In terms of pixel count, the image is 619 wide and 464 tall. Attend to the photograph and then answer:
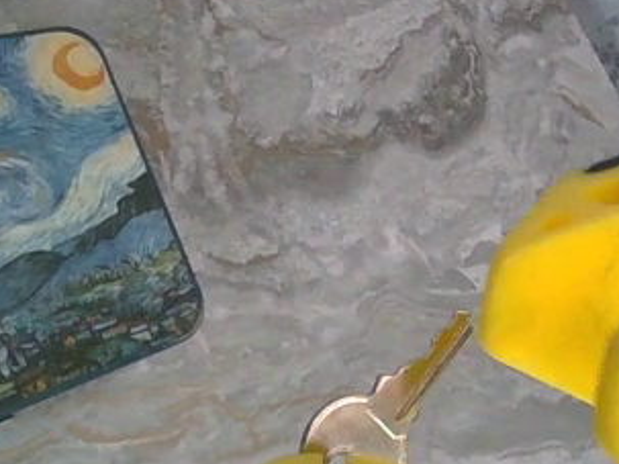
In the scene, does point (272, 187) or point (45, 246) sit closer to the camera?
point (45, 246)

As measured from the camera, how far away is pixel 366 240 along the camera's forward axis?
0.450 metres

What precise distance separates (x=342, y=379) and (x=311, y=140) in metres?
0.133

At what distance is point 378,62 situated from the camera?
49.8 cm

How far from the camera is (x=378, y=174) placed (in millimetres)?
470

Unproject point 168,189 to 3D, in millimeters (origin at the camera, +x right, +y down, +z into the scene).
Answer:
(-69, -21, 395)

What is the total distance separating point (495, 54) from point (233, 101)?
0.222 metres

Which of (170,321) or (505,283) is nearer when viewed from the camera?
(505,283)

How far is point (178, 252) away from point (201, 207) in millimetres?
100

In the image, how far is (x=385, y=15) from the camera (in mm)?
513

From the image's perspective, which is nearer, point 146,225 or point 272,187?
point 146,225

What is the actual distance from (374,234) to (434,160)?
0.244 feet

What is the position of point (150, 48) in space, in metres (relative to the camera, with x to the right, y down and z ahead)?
(-0.082, -0.095, 0.413)

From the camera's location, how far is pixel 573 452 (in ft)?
1.580

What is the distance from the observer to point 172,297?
0.297 m

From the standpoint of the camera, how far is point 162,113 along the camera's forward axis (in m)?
0.406

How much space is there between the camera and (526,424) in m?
0.469
